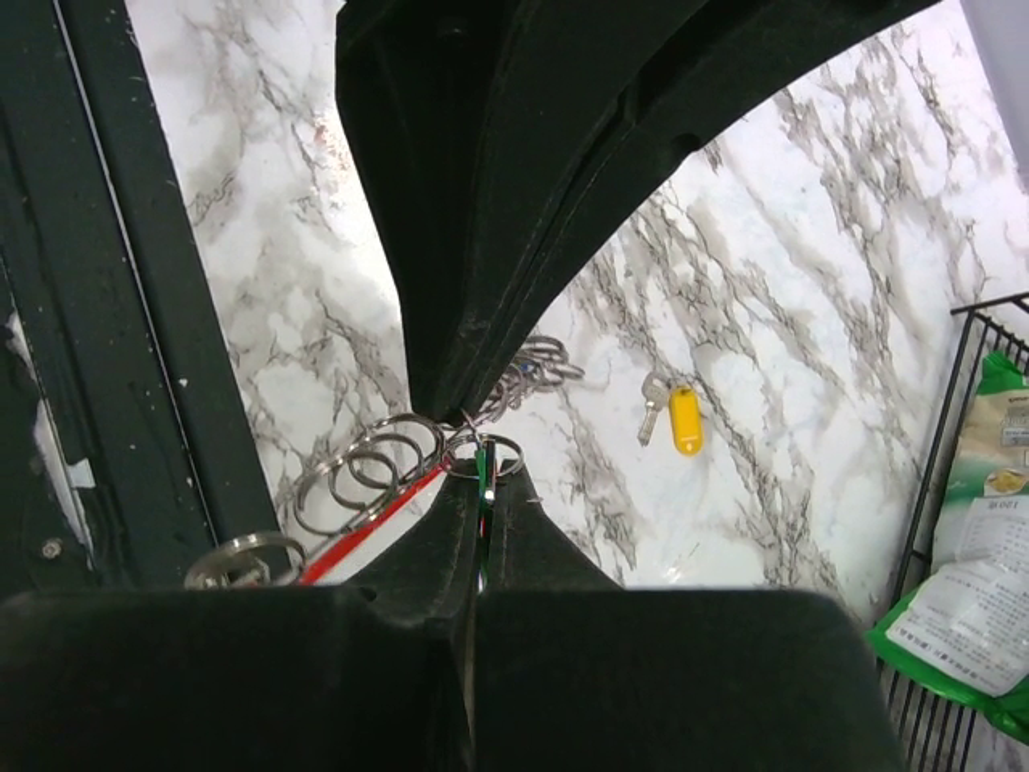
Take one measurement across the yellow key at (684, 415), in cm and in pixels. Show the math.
True size ~ 4.9 cm
Edges: (681, 386), (690, 455)
Apparent size = sqrt((690 - 681)**2 + (455 - 386)**2) = 70 px
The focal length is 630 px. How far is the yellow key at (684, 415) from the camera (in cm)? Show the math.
Distance = focal length * true size / apparent size = 630 * 4.9 / 70 = 44.1 cm
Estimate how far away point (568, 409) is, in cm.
43.3
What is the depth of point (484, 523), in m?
0.105
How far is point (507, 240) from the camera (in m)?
0.109
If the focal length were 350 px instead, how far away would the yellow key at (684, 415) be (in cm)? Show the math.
Distance = focal length * true size / apparent size = 350 * 4.9 / 70 = 24.5 cm
